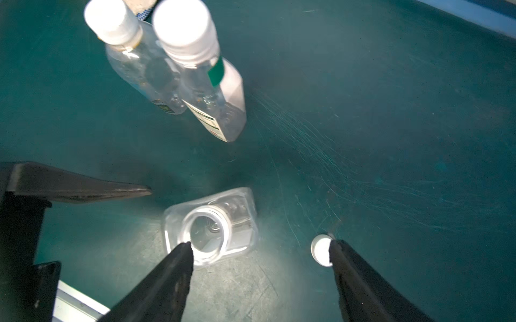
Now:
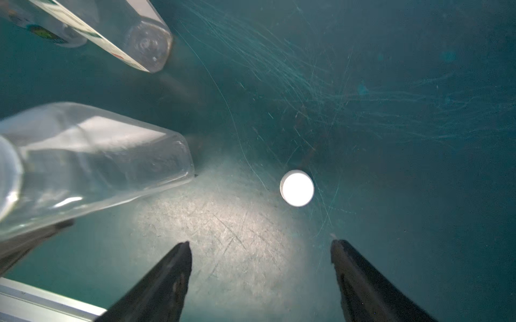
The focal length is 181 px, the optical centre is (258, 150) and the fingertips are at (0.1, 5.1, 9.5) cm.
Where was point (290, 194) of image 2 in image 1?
[319, 254]
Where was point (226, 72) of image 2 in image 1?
[280, 150]
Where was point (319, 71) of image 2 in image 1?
[347, 161]
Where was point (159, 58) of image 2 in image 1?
[235, 133]
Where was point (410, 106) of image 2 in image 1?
[413, 199]
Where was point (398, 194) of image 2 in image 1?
[404, 269]
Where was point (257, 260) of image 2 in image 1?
[286, 309]
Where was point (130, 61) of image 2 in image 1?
[219, 134]
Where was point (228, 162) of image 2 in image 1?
[273, 219]
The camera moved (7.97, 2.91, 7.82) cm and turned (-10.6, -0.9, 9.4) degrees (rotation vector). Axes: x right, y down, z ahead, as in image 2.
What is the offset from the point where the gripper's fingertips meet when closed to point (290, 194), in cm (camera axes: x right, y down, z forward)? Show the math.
Same point in image 1: (319, 254)
Lens distortion: small
With the camera's turn undone = (319, 254) rotated by (10.6, 0.9, -9.4) degrees = (330, 204)
Shift in x = 330 - 290 = 40 px
Pixels from centre = 330 - 258 = 72 px
Depth = (focal length * move right - pixels from centre * move ahead) / shift = (181 * 7.97 - 72 * 7.82) / 40 = (1442.57 - 563.04) / 40 = 879.53 / 40 = 22.0 cm
Right of the camera: about 3.9 cm
Down from the camera: about 4.9 cm
Offset = (right, down, depth) - fingertips = (3.9, 4.9, 22.0) - (0.1, 5.1, 9.5) = (3.8, -0.2, 12.5) cm
Between the fingers? no
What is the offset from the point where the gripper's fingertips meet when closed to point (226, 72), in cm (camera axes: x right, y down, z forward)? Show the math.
Same point in image 1: (280, 150)
Lens distortion: small
With the camera's turn undone = (280, 150) rotated by (10.6, 0.9, -9.4) degrees = (280, 112)
Shift in x = 280 - 226 = 54 px
Pixels from centre = 280 - 258 = 22 px
Depth = (focal length * move right - pixels from centre * move ahead) / shift = (181 * 7.97 - 22 * 7.82) / 54 = (1442.57 - 172.04) / 54 = 1270.53 / 54 = 23.5 cm
Right of the camera: about -4.1 cm
Down from the camera: about -9.5 cm
Offset = (right, down, depth) - fingertips = (-4.1, -9.5, 23.5) - (0.1, 5.1, 9.5) = (-4.2, -14.6, 14.0) cm
Between the fingers? no
